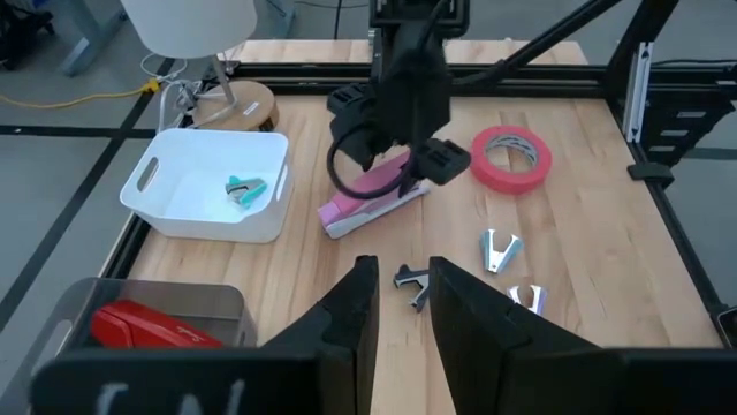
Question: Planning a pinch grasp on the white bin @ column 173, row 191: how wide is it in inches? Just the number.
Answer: 8.3

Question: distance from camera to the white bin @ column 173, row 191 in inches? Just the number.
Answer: 21.5

